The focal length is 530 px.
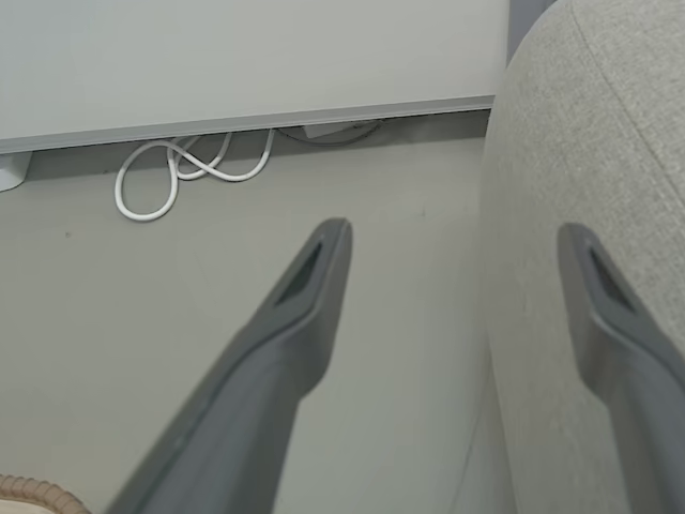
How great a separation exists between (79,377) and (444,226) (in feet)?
1.285

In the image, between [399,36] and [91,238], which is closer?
[399,36]

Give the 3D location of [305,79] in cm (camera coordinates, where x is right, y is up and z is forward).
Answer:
(-4.4, 21.1, 63.2)

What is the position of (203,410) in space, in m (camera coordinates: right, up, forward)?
(-0.017, -0.019, 0.074)

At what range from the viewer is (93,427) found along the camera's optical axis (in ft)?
1.716

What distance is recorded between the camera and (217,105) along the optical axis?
2.180 ft

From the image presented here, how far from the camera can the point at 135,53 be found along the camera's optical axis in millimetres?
618

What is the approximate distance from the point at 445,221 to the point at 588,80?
40.9cm

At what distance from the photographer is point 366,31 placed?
58.1cm

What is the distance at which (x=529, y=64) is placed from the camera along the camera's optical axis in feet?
0.846

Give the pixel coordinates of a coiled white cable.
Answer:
[189,167]

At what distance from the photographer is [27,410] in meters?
0.548

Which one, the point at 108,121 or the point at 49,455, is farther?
the point at 108,121

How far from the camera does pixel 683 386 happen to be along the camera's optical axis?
0.062 m

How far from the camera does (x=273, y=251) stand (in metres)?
0.626

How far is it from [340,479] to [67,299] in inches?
14.44

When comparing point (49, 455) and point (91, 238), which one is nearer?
point (49, 455)

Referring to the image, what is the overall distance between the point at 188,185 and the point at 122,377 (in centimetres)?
27.0
